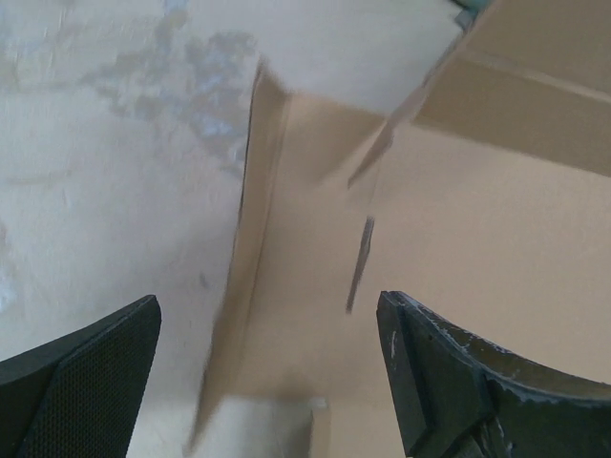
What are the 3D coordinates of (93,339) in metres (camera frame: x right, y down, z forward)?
(-0.052, 0.027, 0.098)

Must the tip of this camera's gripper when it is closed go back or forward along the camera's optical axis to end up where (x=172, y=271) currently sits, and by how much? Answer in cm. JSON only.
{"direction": "forward", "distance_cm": 9.9}

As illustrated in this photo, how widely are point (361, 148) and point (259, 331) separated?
0.141 m

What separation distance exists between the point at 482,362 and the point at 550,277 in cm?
24.5

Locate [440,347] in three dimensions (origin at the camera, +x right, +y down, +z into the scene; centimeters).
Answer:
(3.2, 2.8, 9.8)

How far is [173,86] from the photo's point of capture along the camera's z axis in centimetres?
28.1

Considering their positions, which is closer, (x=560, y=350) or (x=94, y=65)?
(x=94, y=65)

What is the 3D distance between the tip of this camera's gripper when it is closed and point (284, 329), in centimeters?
12.1

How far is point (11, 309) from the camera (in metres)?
0.208

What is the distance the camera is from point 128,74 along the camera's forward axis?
0.270 metres

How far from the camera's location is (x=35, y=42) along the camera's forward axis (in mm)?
251

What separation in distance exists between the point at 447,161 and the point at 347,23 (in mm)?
170

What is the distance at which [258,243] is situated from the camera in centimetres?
27.0

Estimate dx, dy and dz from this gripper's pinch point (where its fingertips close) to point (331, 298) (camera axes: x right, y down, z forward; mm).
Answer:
(28, 20, 124)

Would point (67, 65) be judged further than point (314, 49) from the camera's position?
No

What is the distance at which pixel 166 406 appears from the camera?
225mm

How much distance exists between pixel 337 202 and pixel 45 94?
0.194 meters

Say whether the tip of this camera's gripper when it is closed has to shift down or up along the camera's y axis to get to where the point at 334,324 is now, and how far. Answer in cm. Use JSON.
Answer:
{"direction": "down", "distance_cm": 3.8}

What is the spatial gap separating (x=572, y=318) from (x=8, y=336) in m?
0.355

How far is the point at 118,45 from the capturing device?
0.897ft

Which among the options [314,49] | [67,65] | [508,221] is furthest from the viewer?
[314,49]

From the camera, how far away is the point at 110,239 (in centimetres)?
23.7

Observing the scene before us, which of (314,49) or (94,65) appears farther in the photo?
(314,49)

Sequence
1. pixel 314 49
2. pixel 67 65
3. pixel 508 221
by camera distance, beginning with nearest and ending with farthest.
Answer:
pixel 67 65 < pixel 508 221 < pixel 314 49

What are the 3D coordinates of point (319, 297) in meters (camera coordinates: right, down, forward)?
(0.009, 0.045, 0.270)

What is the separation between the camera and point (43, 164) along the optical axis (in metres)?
0.234

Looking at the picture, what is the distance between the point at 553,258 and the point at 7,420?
1.052ft
